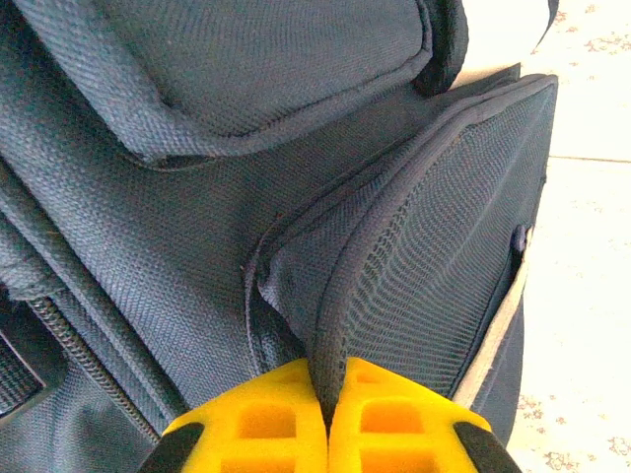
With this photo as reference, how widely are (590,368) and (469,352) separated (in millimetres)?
537

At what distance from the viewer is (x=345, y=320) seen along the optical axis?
7.5 centimetres

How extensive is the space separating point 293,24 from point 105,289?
0.07 m

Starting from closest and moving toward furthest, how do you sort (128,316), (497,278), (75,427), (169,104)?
1. (169,104)
2. (128,316)
3. (75,427)
4. (497,278)

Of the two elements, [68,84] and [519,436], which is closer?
[68,84]

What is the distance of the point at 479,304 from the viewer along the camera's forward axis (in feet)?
0.51

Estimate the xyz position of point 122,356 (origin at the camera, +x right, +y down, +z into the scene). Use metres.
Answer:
(-0.048, 0.029, 0.092)

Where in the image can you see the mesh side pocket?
[434,286]

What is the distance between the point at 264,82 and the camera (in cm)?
8.0

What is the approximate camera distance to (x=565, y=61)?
18.79 inches

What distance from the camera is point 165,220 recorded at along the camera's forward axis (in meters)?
0.08

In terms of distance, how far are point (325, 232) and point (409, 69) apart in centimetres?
6.0

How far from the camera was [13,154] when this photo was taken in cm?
6.9

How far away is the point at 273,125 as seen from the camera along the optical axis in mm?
80

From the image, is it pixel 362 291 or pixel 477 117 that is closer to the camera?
pixel 362 291

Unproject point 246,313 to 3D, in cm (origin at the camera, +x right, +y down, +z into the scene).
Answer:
(-1.8, 1.8, 9.2)

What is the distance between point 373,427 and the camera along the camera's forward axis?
0.227 ft

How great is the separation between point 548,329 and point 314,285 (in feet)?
2.09
